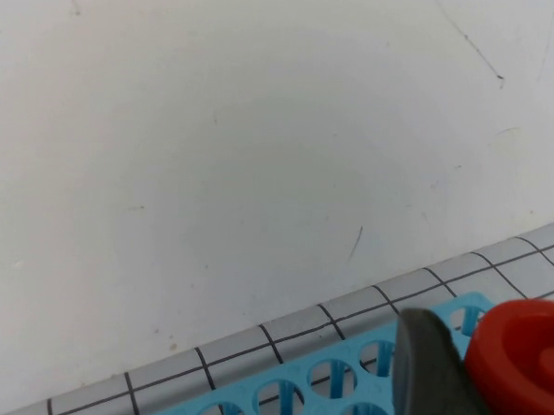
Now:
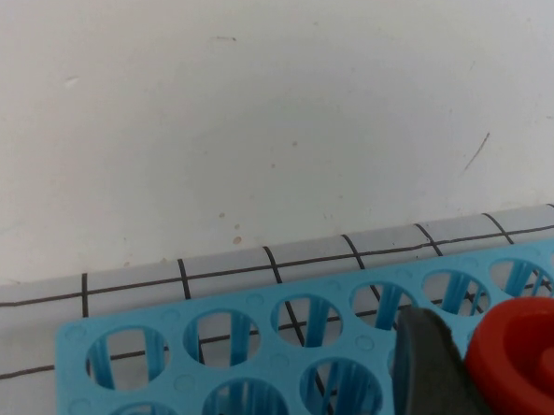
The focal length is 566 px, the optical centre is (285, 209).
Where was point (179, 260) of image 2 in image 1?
[126, 373]
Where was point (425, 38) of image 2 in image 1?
[292, 176]
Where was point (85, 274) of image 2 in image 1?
[49, 399]
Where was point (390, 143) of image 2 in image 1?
[284, 251]
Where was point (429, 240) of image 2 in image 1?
[329, 319]
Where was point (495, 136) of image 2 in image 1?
[367, 229]
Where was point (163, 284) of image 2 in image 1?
[115, 398]
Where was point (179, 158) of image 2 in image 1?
[113, 298]
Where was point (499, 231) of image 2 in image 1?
[385, 300]
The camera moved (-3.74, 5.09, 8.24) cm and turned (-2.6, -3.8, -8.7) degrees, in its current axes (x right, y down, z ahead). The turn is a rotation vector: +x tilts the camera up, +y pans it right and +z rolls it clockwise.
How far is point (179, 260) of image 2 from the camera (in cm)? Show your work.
In image 1: (126, 373)
Lens distortion: small
With the camera's turn undone = (126, 373) rotated by (2.6, 3.8, 8.7) degrees = (147, 321)
Shift in y = 321 - 260 = 61 px
Pixels from centre = 321 - 209 = 112 px
Depth = (focal length * move down - pixels from centre * move ahead) / shift = (566 * 5.09 - 112 * 8.24) / 61 = (2880.94 - 922.88) / 61 = 1958.06 / 61 = 32.1 cm
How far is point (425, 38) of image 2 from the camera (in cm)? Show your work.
In image 1: (292, 176)
Lens distortion: small
With the camera's turn undone = (292, 176) rotated by (2.6, 3.8, 8.7) degrees = (336, 154)
Shift in y = 154 - 38 = 116 px
Pixels from centre = 154 - 209 = -55 px
Depth = (focal length * move down - pixels from centre * move ahead) / shift = (566 * 5.09 - (-55) * 8.24) / 116 = (2880.94 - (-453.2)) / 116 = 3334.14 / 116 = 28.7 cm
